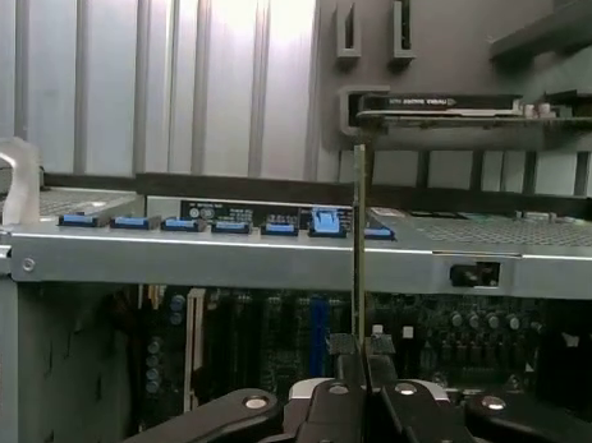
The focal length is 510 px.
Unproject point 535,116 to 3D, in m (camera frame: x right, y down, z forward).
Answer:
(0.135, -0.059, 0.272)

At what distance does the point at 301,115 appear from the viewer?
345mm

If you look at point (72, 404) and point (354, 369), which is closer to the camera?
point (354, 369)

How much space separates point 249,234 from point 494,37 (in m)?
0.238

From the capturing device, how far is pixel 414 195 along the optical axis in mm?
345

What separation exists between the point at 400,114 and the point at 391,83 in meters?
0.073

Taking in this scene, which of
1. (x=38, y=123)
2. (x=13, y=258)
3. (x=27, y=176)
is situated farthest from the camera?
(x=38, y=123)

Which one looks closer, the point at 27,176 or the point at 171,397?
the point at 27,176

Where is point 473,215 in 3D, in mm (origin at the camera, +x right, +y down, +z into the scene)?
(119, -4, 331)

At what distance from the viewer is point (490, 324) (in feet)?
1.120

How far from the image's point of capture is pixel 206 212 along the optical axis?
336 mm

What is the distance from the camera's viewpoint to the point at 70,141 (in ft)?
1.134

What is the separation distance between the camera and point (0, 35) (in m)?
0.336

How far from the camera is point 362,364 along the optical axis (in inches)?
5.30

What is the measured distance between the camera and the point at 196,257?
189mm

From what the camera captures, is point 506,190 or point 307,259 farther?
point 506,190

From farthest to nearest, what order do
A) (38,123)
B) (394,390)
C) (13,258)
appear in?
1. (38,123)
2. (13,258)
3. (394,390)

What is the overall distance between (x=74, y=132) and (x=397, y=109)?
0.712ft

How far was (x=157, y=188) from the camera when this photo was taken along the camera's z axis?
33.6 cm

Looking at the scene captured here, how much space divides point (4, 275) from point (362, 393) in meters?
0.147

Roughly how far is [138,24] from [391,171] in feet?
0.652

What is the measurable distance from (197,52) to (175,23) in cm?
2.4

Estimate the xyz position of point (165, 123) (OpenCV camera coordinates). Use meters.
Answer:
(-0.088, -0.067, 0.345)
